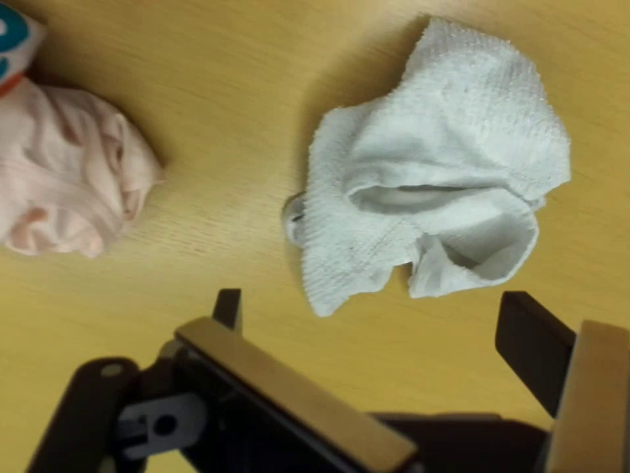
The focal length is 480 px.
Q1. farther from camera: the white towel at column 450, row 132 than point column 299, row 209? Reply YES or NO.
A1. NO

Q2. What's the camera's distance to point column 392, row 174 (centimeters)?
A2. 31.3 centimeters

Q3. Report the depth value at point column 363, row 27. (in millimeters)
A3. 301 millimeters

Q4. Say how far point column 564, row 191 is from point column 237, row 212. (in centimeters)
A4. 24.3 centimeters

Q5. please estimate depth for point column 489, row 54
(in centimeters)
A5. 28.0 centimeters

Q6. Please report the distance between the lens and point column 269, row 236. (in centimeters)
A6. 37.6 centimeters

